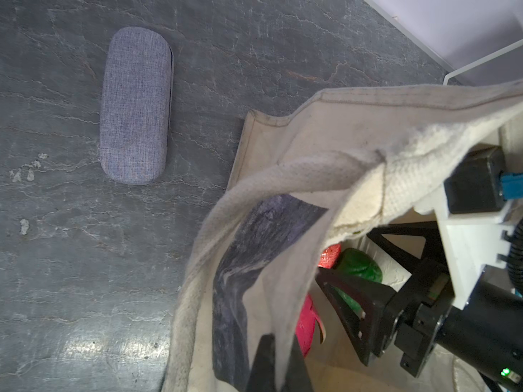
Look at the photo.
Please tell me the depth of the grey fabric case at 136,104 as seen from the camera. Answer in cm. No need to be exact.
25 cm
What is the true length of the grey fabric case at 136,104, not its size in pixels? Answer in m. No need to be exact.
0.16 m
